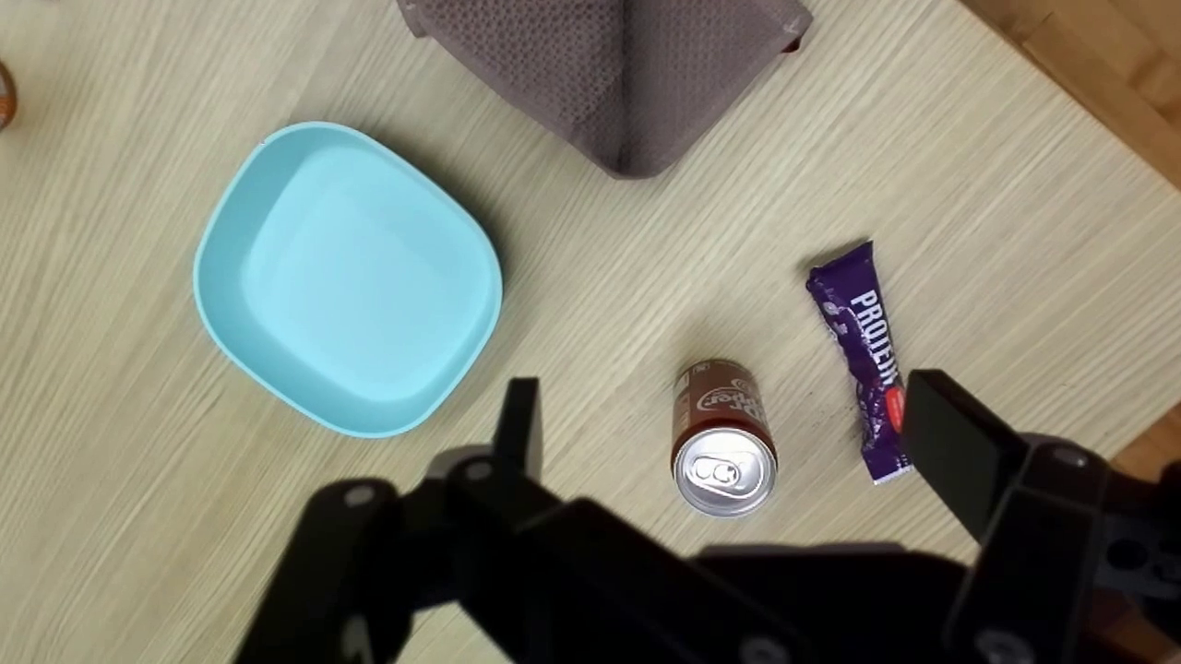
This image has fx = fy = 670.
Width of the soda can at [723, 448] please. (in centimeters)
Roughly 5.1 cm.
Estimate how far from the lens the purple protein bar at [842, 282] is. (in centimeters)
Roughly 40.2 cm.
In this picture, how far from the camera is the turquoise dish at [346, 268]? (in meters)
Roughly 0.457 m.
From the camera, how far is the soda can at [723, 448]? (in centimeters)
Roughly 35.5 cm.
